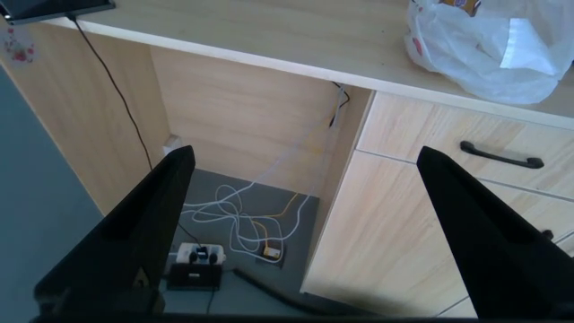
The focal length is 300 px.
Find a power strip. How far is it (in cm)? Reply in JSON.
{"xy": [189, 252], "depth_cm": 119.0}
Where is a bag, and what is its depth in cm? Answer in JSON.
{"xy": [474, 45], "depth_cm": 34.9}
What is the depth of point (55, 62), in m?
0.73
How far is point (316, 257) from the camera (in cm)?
89.1
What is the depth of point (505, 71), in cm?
37.3
